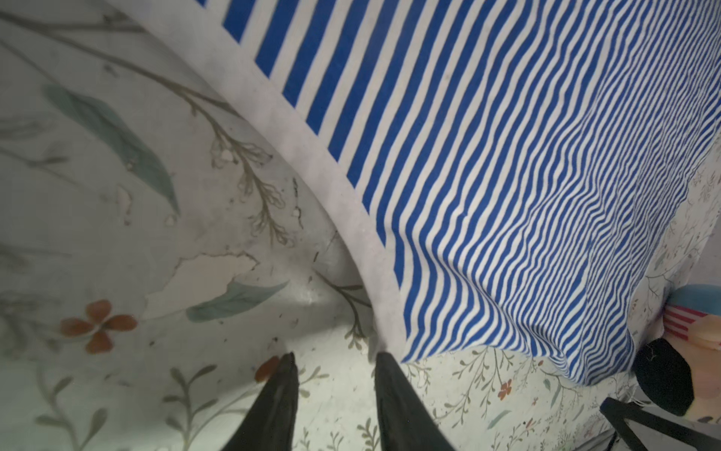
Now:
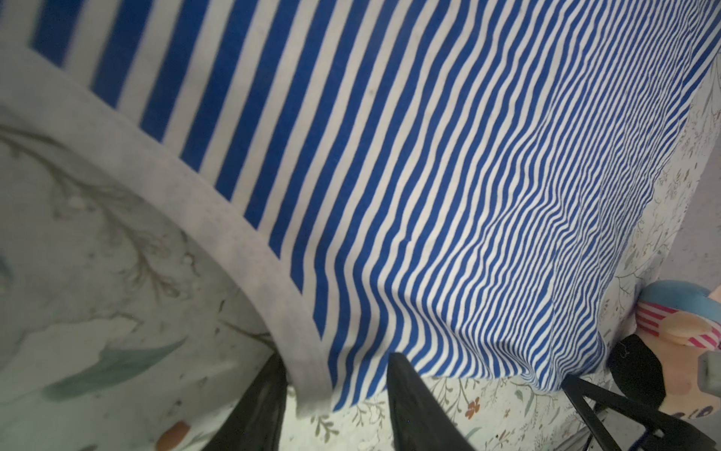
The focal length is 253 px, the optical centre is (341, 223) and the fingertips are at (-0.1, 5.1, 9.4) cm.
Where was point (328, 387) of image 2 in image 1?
[402, 338]
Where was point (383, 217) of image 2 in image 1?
[447, 191]
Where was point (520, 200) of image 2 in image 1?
[563, 187]
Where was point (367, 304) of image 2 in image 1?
[433, 267]
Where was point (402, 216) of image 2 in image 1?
[462, 192]
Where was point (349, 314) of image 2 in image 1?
[420, 272]
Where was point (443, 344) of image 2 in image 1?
[493, 315]
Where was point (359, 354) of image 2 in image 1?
[428, 311]
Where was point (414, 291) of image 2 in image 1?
[465, 263]
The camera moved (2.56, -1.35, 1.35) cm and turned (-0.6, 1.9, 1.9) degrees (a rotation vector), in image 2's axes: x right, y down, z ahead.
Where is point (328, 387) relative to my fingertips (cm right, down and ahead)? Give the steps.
Same point in image 1: (402, 338)
Lens distortion: small
With the camera's turn undone = (402, 338) rotated by (0.6, -1.9, -1.9) degrees = (397, 332)
Disparity in x = 397 − 328 = 69 px
Pixels from centre = 397 − 341 = 56 px
Depth = (focal length × move right − pixels from centre × move ahead) ÷ disparity = (253 × 2.56 − 56 × 1.35) ÷ 69 = (647.68 − 75.6) ÷ 69 = 572.08 ÷ 69 = 8.3 cm
Right of the camera ≈ -0.4 cm
Down from the camera ≈ 5.0 cm
Offset = (right, down, depth) − fingertips = (-0.4, 5.0, 8.3) − (-0.1, 5.1, 9.4) = (-0.3, -0.1, -1.1) cm
Between the fingers? yes
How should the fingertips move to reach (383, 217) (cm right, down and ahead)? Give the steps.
Same point in image 1: (447, 191)
Lens distortion: small
With the camera's turn undone = (447, 191) rotated by (0.6, -1.9, -1.9) degrees = (436, 185)
Disparity in x = 436 − 383 = 53 px
Pixels from centre = 436 − 341 = 95 px
Depth = (focal length × move right − pixels from centre × move ahead) ÷ disparity = (253 × 2.56 − 95 × 1.35) ÷ 53 = (647.68 − 128.25) ÷ 53 = 519.43 ÷ 53 = 9.8 cm
Right of the camera = (x − centre x) × depth ÷ focal length = (383 − 341) × 9.8 ÷ 253 = 1.6 cm
Down from the camera = (y − centre y) × depth ÷ focal length = (217 − 223) × 9.8 ÷ 253 = -0.2 cm
Offset = (right, down, depth) − fingertips = (1.6, -0.2, 9.8) − (-0.1, 5.1, 9.4) = (1.7, -5.3, 0.4) cm
Between the fingers? no
